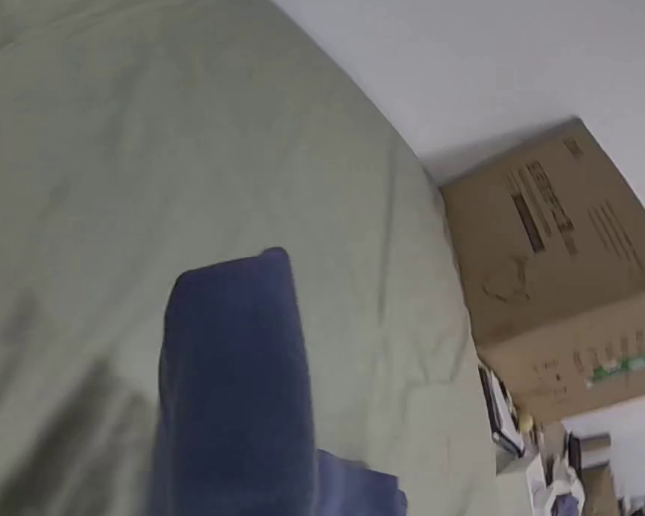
Find the distance between the cardboard box near (566, 276) and the camera. Reply in plain English. -> 33.5 inches from the camera.
What distance is pixel (408, 123) from the camera at? Reply in plain English. -> Depth: 46.1 inches.
Looking at this photo, what's the depth of pixel (269, 496)? Reply in plain English. -> Depth: 3.2 inches.
